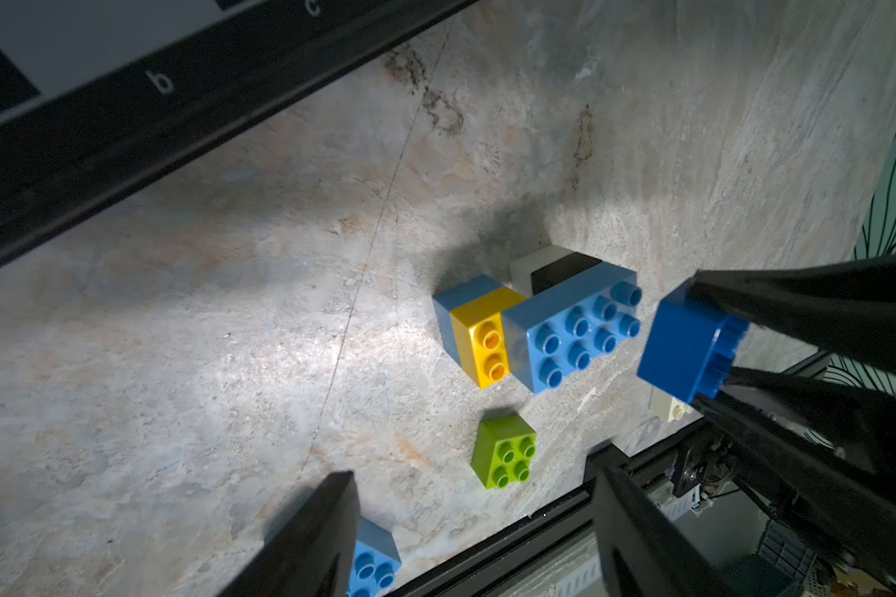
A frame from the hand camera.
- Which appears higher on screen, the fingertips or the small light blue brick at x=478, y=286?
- the small light blue brick at x=478, y=286
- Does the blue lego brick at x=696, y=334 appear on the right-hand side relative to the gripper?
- yes
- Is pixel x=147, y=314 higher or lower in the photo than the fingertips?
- higher
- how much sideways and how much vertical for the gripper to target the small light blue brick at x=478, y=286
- right: 0.2cm / up: 0.7cm
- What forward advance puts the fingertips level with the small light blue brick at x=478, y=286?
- 9.8cm
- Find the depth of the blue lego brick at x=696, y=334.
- 12.4cm
